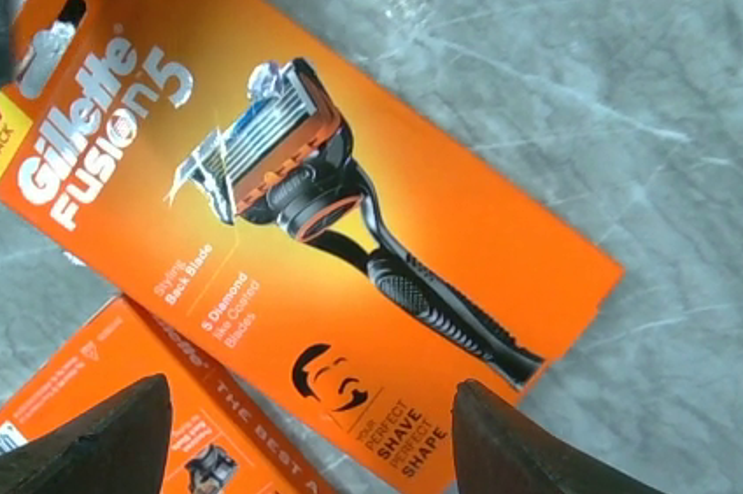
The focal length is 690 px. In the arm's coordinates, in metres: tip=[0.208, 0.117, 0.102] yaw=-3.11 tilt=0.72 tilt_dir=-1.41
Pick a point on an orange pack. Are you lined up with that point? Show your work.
Orange pack: pixel (339, 251)
Where the gripper would land if lowered straight down: (340, 332)
Error right in the image ≈ 0.000 m
Error up in the image ≈ 0.026 m
Image right, in the arm's axes = (cos(yaw), sin(yaw)) = (cos(-3.11), sin(-3.11)) = (-1.000, -0.032)
Image up, in the arm's axes = (-sin(yaw), cos(yaw)) = (0.032, -1.000)
Move = error right · image right + error up · image up = 0.000 · (-1.000, -0.032) + 0.026 · (0.032, -1.000) = (0.001, -0.026) m
New position = tip + move = (0.208, 0.117) + (0.001, -0.026) = (0.209, 0.091) m
Distance to move = √(0.001² + (-0.026)²) = 0.026 m
Lined up (within 0.02 m)? 0.026 ≥ 0.02, so no
